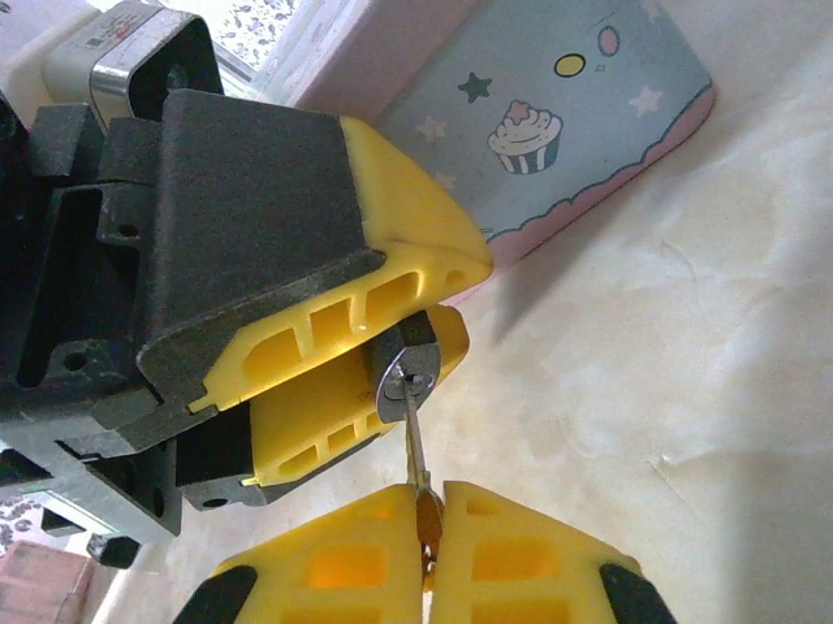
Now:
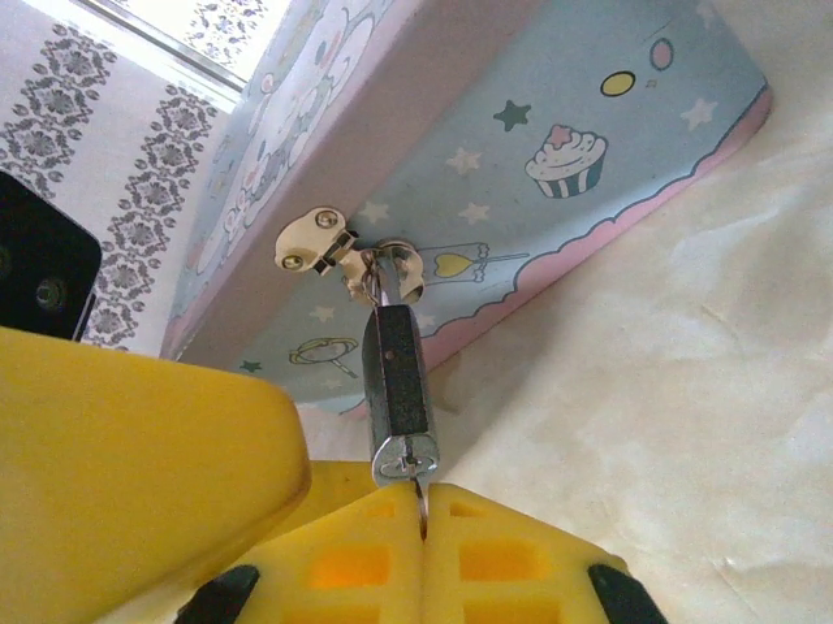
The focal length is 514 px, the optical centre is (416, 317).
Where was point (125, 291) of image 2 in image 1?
hidden
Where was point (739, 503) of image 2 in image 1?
[679, 407]
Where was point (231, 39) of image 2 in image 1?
[261, 41]
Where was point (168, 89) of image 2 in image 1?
hidden
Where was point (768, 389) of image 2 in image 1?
[713, 306]
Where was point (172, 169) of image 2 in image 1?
hidden
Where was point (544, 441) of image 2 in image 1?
[512, 373]
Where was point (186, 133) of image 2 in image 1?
hidden
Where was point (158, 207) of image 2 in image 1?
hidden
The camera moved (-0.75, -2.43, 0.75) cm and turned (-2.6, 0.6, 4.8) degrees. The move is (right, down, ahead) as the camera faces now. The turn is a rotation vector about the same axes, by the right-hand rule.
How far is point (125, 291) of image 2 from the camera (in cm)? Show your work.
Same point in image 1: hidden, so can't triangulate
Estimated depth ≈ 64.1 cm
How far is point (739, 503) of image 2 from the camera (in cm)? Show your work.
Same point in image 1: (679, 407)
Lens distortion: small
Corrected for the turn = (679, 407) rotated by (2.6, -0.6, -4.8) degrees = (676, 361)
Disparity in y = 361 − 503 = -142 px
Pixels from centre = 361 − 317 = 44 px
Depth = (focal length × move down − pixels from centre × move ahead) ÷ disparity = (514 × (-2.43) − 44 × 0.75) ÷ (-142) = (-1249.02 − 33) ÷ (-142) = -1282.02 ÷ (-142) = 9.0 cm
